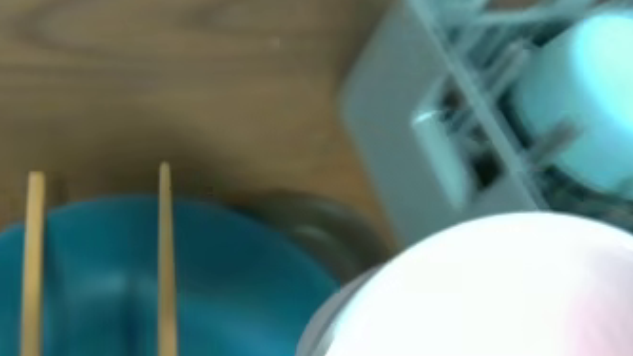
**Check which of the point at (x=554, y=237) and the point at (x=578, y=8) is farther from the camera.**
The point at (x=578, y=8), it's more distant.

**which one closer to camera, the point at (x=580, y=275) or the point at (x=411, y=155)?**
The nearer one is the point at (x=580, y=275).

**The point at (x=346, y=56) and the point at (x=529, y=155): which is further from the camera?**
The point at (x=346, y=56) is further away.

